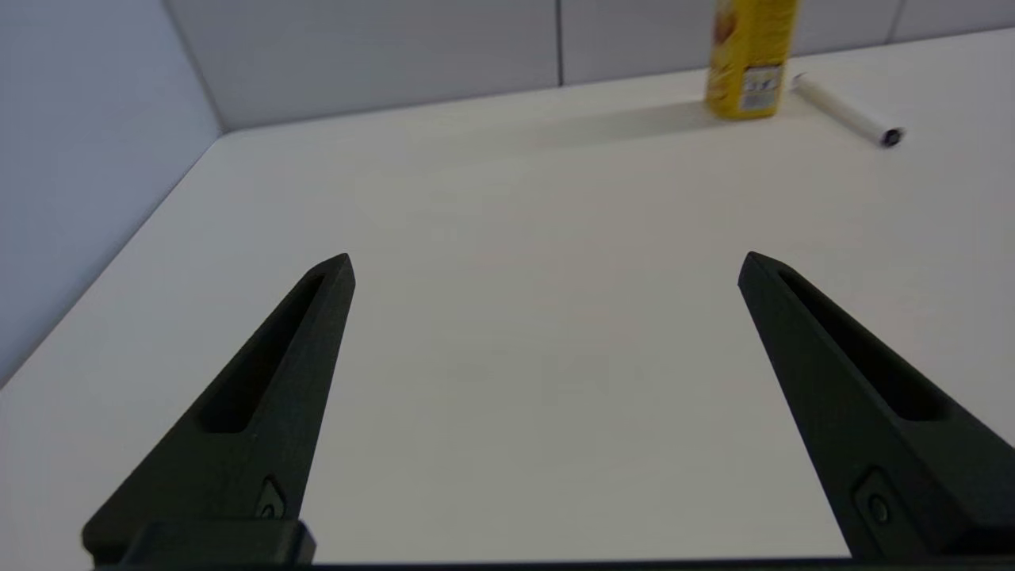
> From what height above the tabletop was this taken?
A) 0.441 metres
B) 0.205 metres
B)
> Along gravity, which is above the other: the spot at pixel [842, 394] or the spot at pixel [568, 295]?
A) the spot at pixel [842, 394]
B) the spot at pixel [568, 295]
A)
